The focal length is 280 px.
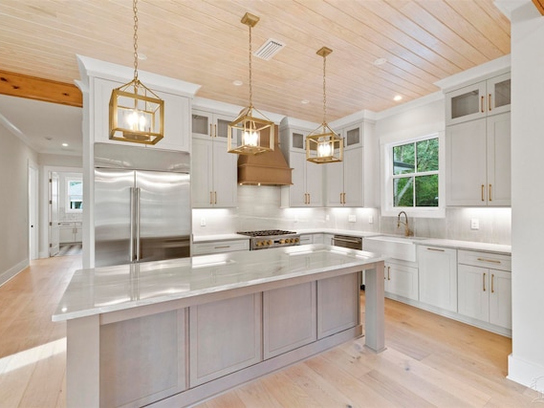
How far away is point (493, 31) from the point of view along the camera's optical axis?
2.45 metres

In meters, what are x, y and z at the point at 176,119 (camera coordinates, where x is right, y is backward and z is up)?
(-1.19, -3.51, 1.05)

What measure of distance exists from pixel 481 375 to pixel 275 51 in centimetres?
334

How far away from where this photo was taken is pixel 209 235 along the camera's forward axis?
445 cm

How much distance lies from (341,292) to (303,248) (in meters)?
0.56

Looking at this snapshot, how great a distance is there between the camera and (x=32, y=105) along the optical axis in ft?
14.3

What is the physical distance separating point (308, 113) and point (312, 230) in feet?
6.77

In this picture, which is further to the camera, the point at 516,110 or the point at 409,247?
the point at 409,247

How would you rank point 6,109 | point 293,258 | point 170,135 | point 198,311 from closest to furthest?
point 198,311
point 293,258
point 170,135
point 6,109

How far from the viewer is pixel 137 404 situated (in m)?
1.72

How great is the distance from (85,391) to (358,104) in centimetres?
443

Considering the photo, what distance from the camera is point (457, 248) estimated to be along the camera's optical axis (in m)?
3.19

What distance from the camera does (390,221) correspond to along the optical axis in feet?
14.7

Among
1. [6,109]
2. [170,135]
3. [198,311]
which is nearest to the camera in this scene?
[198,311]

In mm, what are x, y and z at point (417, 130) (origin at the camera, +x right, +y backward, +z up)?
(2164, -4110, 1093)

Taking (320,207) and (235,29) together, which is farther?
(320,207)

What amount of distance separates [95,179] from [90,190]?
0.14 metres

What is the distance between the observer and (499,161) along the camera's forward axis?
3.04m

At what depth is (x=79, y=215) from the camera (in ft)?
32.3

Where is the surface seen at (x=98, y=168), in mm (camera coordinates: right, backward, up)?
(-1849, -3028, 378)

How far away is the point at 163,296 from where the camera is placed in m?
1.46

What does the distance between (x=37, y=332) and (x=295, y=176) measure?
4031 mm

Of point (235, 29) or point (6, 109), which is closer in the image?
point (235, 29)
